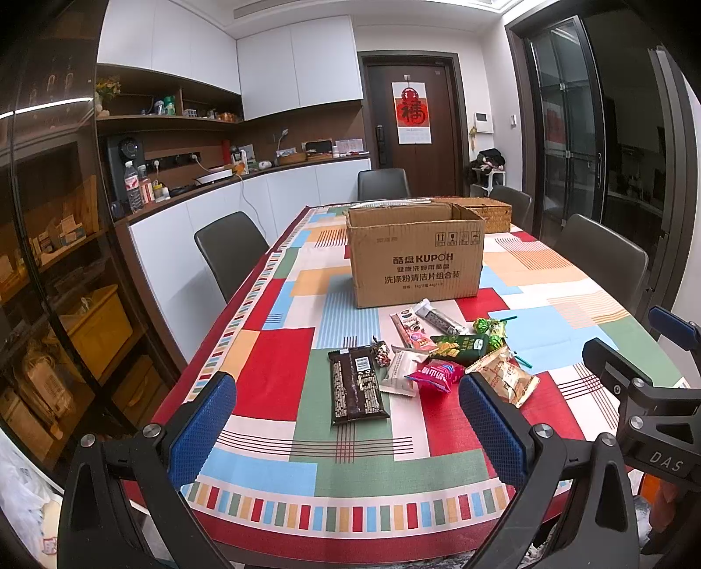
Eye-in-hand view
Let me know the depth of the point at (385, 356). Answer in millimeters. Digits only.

354

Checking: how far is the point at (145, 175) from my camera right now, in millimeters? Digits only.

838

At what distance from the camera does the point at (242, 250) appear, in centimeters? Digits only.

105.5

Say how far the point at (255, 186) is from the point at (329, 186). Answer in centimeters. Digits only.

62.4

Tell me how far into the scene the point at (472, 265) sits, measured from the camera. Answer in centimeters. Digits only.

43.4

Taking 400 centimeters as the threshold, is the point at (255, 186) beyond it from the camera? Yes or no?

no

